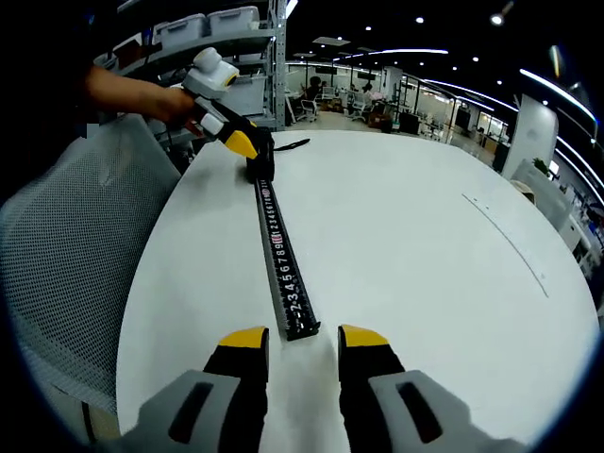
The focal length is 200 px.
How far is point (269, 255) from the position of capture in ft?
0.646

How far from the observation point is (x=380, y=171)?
0.372 m

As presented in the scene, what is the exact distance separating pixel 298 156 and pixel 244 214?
0.224 m

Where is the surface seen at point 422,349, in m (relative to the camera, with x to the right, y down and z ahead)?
(0.097, 0.096, 0.125)

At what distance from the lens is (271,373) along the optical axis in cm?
11.6

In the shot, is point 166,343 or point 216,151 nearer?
point 166,343

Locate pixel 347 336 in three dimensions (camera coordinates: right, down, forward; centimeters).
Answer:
(2.2, 5.4, 9.3)

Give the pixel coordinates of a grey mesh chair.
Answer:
(67, 282)

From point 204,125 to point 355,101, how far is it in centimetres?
532.0

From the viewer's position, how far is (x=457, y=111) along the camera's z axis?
3.831 meters

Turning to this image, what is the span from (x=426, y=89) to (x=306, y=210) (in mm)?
6737

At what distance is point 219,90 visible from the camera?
227 millimetres

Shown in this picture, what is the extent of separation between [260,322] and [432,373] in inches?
5.94

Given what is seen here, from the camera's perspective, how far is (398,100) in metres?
3.814

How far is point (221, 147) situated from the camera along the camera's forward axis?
478mm

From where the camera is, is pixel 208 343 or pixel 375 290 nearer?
pixel 208 343

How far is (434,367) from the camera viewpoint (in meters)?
0.110

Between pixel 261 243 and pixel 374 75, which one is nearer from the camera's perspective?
pixel 261 243
